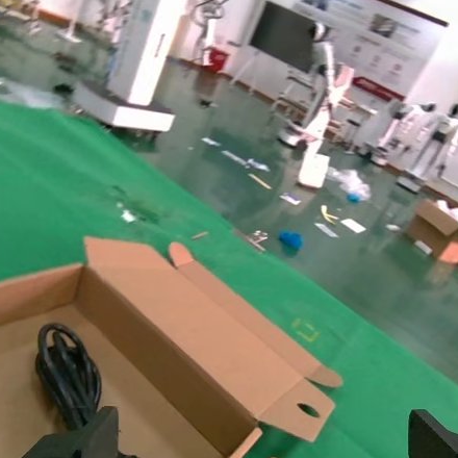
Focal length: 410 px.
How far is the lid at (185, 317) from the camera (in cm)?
44.3
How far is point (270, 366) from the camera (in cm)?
46.7
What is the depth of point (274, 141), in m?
5.26
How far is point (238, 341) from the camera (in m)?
0.48
